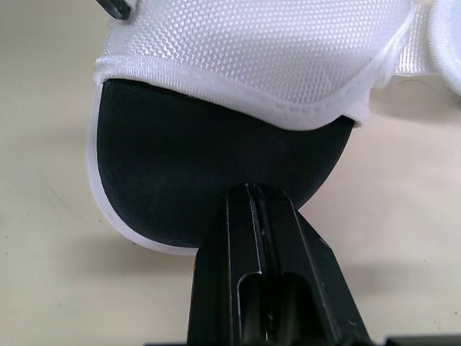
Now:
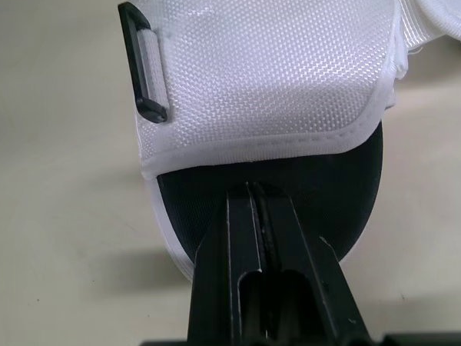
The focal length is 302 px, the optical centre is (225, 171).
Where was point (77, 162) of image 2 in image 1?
[19, 107]
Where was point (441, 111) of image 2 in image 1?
[419, 146]
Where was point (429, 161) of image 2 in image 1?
[393, 195]
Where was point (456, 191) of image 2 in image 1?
[407, 229]
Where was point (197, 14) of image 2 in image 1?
out of view
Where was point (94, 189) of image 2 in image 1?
[35, 144]
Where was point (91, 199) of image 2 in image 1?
[29, 155]
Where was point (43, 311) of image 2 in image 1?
out of view
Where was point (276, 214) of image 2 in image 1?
on the gripper
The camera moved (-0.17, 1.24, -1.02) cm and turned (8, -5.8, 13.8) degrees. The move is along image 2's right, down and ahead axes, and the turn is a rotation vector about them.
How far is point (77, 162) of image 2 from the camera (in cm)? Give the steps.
Same point in image 1: (19, 107)
Lens distortion: small
Corrected for the turn = (19, 107) rotated by (-8, 5.8, -13.8) degrees = (59, 196)
Disparity in y = 196 − 162 = 34 px
Pixels from centre = 196 − 171 = 25 px
Depth = (focal length × move down − pixels from centre × move ahead) / disparity = (302 × 1.24 − 25 × (-1.02)) / 34 = (374.48 − (-25.5)) / 34 = 399.98 / 34 = 11.8 cm
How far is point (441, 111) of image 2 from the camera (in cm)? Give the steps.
Same point in image 1: (419, 146)
Lens distortion: small
Corrected for the turn = (419, 146) rotated by (-8, 5.8, -13.8) degrees = (455, 135)
Disparity in y = 135 − 111 = 24 px
Pixels from centre = 135 − 171 = -36 px
Depth = (focal length × move down − pixels from centre × move ahead) / disparity = (302 × 1.24 − (-36) × (-1.02)) / 24 = (374.48 − 36.72) / 24 = 337.76 / 24 = 14.1 cm
